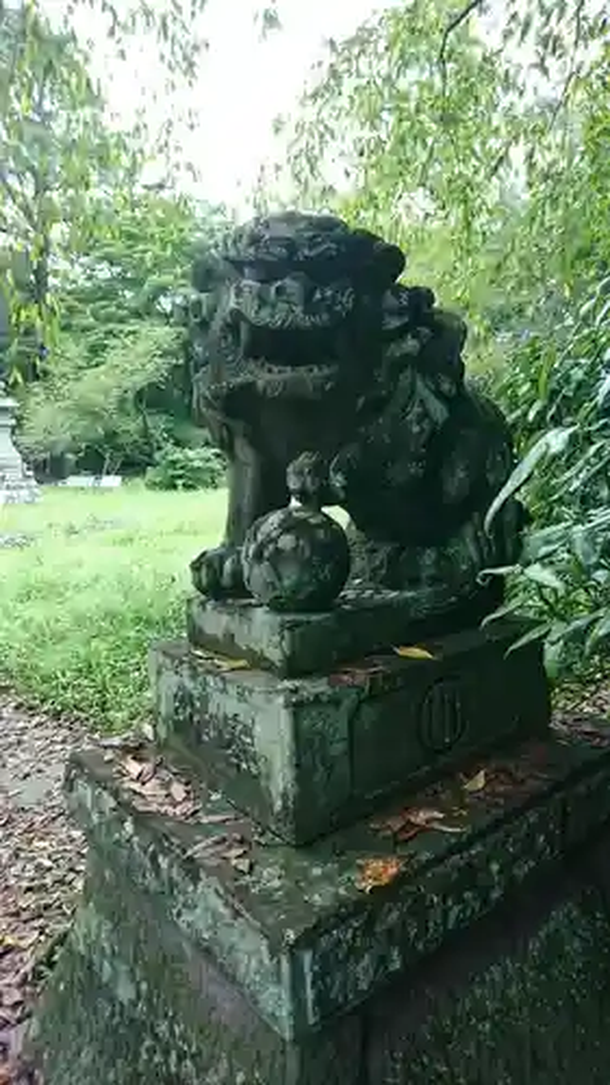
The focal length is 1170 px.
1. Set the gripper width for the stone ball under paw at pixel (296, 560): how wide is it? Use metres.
0.19 metres
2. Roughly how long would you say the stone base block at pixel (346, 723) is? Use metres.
0.73 metres
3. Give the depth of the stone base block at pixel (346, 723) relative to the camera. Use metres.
2.16 metres
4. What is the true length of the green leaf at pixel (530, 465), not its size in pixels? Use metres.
0.23 metres
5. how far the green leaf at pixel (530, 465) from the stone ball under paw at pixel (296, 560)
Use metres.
0.46 metres
